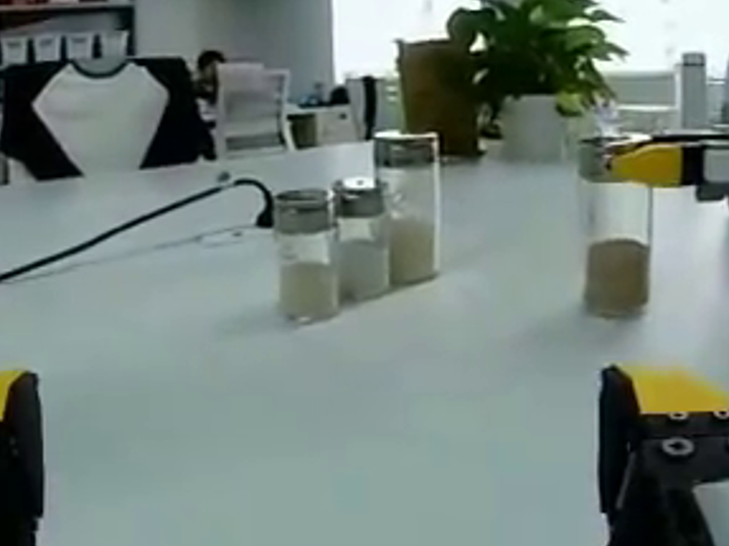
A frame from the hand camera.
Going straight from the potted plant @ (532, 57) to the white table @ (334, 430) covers 0.920 m.
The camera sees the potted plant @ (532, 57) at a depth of 0.957 m.
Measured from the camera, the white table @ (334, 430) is 0.267 m away.
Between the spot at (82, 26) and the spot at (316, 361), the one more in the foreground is the spot at (316, 361).
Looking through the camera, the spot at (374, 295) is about 0.431 m away.
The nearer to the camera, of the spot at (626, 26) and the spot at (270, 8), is the spot at (626, 26).
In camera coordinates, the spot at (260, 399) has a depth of 0.292 m.
